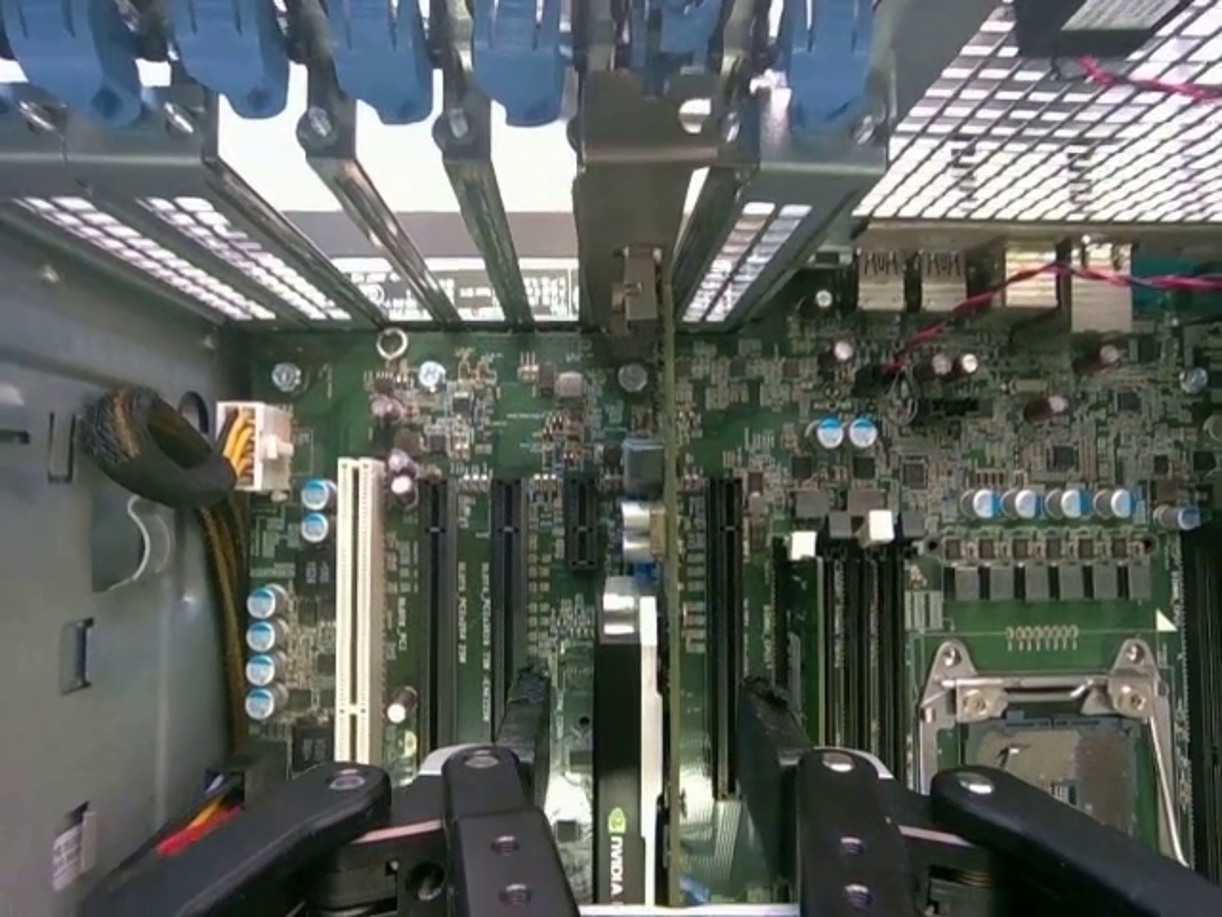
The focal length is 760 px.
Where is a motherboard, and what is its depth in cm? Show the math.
Position in the image: (936, 543)
Endpoints: (250, 603), (1184, 598)
Apparent span = √((1184 − 250)² + (603 − 598)²) = 934 px
Real span ≈ 27.2 cm
Depth = focal length × real span ÷ apparent span = 760 × 27.2 ÷ 934 = 22.1 cm
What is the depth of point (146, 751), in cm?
17.7
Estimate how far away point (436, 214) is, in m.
0.14
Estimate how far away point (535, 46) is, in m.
0.10
